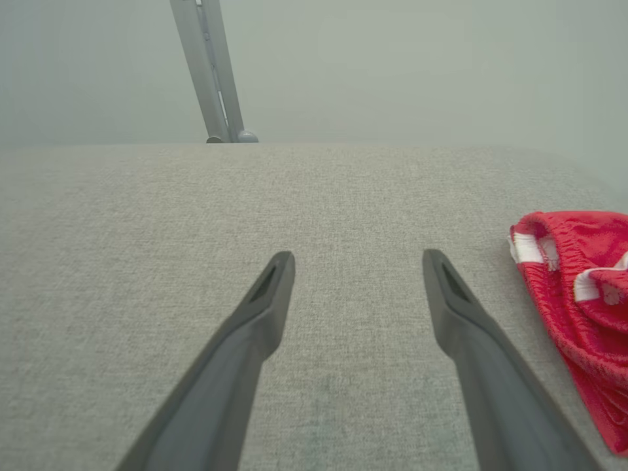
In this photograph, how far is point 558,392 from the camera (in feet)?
0.467

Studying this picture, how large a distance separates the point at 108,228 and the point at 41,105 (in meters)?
0.598

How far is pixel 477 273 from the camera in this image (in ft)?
0.653

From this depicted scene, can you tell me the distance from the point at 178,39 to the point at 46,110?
1.029 feet

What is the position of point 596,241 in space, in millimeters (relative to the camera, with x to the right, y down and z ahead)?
(171, 4, 177)

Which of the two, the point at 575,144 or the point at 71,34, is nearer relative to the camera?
the point at 71,34

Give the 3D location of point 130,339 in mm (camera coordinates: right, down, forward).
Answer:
(-94, 54, 175)

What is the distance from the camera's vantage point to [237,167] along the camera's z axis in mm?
314

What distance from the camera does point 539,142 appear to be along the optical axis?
621 millimetres

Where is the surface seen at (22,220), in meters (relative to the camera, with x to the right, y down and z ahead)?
(-0.217, -0.012, 0.256)

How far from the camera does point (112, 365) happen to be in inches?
6.52

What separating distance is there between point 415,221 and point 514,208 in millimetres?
90

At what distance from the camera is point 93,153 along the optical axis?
355mm

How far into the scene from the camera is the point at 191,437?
0.058 m

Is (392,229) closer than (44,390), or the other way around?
(44,390)

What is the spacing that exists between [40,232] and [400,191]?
0.889ft

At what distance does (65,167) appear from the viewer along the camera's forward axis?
0.325 m

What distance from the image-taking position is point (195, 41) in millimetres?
560

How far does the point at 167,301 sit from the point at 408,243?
0.155 metres

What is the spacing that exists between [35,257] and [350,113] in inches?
21.14

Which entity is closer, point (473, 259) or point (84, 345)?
point (84, 345)

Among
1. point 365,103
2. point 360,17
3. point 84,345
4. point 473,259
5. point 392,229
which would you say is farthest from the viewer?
point 365,103

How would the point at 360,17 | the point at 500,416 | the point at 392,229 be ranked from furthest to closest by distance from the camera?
the point at 360,17
the point at 392,229
the point at 500,416
